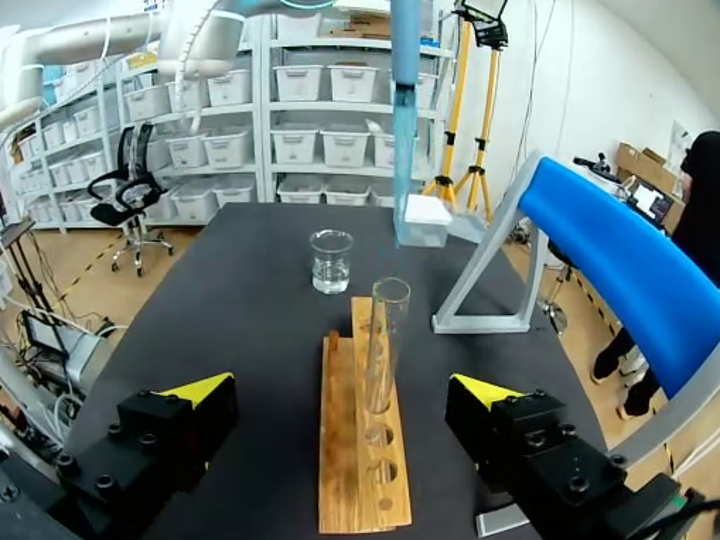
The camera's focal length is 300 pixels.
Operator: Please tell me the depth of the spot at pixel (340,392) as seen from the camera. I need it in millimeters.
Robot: I'd say 310 millimeters.
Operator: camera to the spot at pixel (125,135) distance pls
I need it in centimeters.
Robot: Roughly 143.8 centimeters from the viewpoint.
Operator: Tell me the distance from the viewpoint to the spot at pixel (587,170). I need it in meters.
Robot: Roughly 1.714 meters.
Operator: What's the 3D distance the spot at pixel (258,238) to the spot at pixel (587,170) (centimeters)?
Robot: It's about 238.3 centimeters.
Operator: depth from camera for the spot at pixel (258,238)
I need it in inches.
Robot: Depth: 23.6 inches.
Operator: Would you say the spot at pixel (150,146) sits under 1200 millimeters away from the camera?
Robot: no
